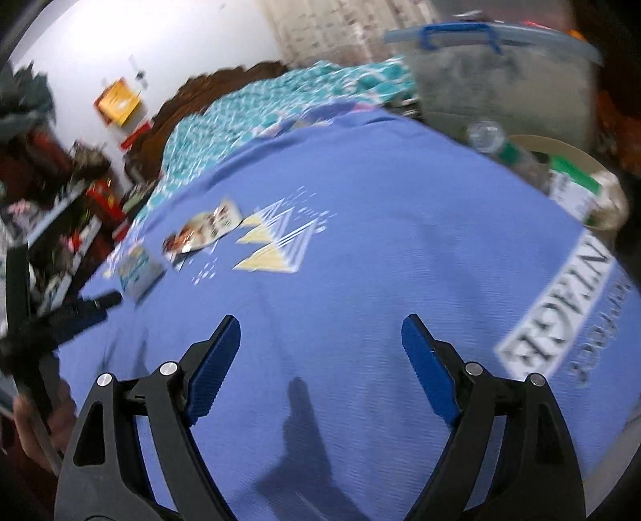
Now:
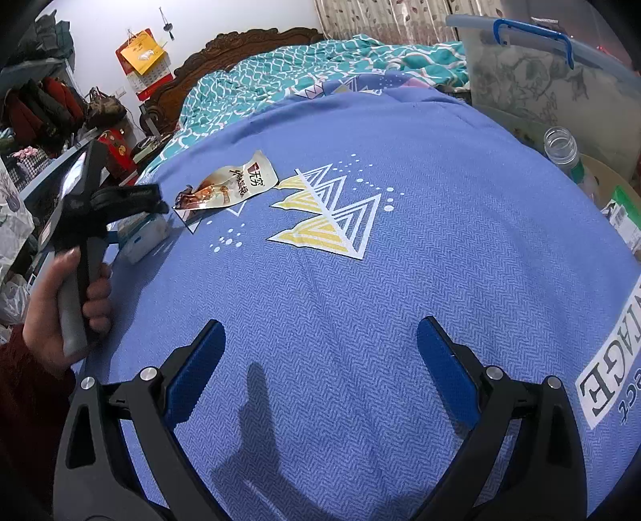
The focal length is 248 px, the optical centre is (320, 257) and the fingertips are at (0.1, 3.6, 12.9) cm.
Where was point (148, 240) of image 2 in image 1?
[145, 279]
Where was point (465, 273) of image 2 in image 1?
[377, 270]
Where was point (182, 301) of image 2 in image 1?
[172, 327]
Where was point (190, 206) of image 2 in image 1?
[175, 249]
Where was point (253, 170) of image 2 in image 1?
[223, 213]
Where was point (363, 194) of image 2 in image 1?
[303, 221]
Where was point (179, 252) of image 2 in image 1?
[169, 288]
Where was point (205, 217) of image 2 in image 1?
[187, 258]
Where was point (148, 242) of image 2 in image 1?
[145, 281]
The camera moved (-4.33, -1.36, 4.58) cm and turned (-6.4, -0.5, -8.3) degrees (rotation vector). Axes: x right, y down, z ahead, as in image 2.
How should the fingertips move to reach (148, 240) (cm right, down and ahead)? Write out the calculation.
Same point in image 1: (145, 279)
Lens distortion: too large to triangulate
Estimated depth ~ 22.8 cm
Right of the camera ~ -19.2 cm
Down from the camera ~ -1.9 cm
From the fingertips = (right, down, depth) - fingertips = (-19.2, -1.9, 22.8) - (0.1, 3.6, 12.9) = (-19.3, -5.5, 9.9) cm
Between the fingers? no
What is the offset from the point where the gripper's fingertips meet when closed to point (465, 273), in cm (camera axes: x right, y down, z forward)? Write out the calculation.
Same point in image 1: (377, 270)
Lens distortion: too large to triangulate
Estimated depth ~ 12.5 cm
Right of the camera ~ 8.4 cm
Down from the camera ~ 0.9 cm
From the fingertips = (right, down, depth) - fingertips = (8.4, 0.9, 12.5) - (0.1, 3.6, 12.9) = (8.3, -2.7, -0.4) cm
Between the fingers? no
